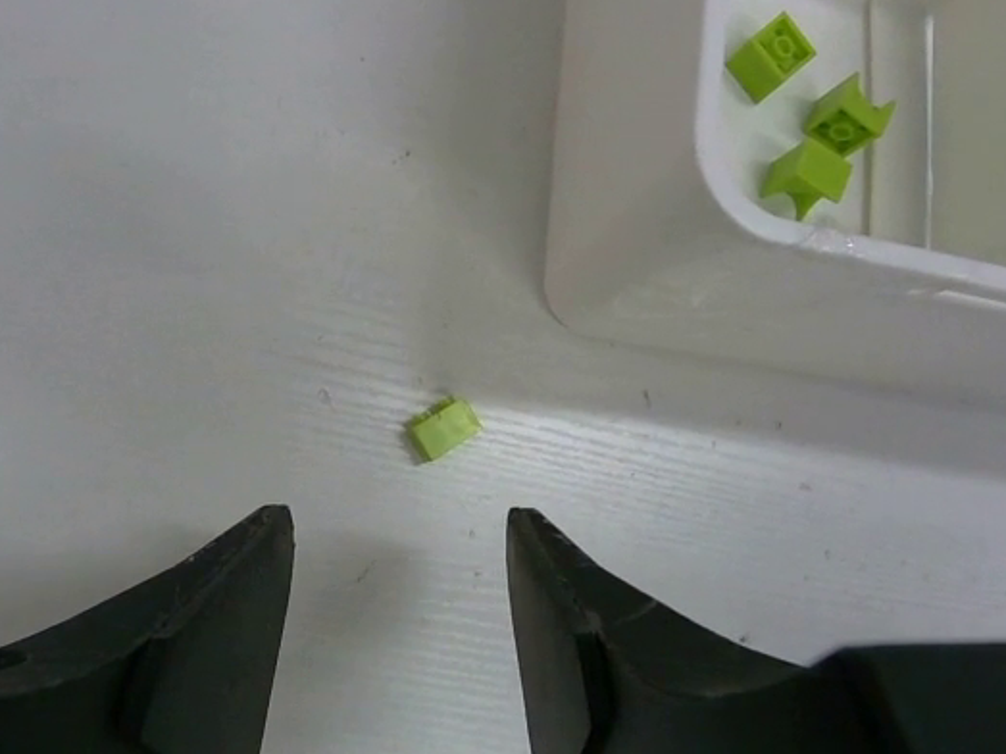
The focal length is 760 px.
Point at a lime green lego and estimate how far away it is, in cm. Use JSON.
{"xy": [778, 50], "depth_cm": 21.3}
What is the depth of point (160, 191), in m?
0.181
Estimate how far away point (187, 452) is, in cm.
17.8
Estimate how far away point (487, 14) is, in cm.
20.7
